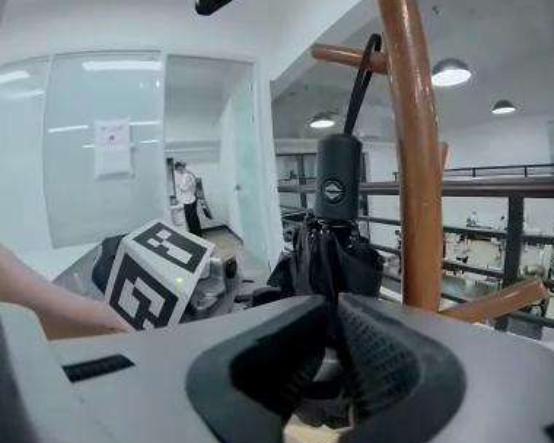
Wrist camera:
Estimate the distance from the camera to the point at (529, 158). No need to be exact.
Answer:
Approx. 269 centimeters.
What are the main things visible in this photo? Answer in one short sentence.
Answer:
A folded black umbrella, a wooden stand, a cube with black-and-white markers, gripper jaws, glass panels, railings, hanging lamps and a person in the background.
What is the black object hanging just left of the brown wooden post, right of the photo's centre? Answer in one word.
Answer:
Umbrella
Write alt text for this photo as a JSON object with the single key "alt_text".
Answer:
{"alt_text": "Wrist-camera view of dark gripper jaws in front of a folded black umbrella hanging on a wooden stand, with glass panels and a railing behind."}
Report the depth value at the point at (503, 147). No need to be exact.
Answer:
Approx. 317 centimeters.
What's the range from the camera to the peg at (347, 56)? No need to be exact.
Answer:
Approx. 15 centimeters.
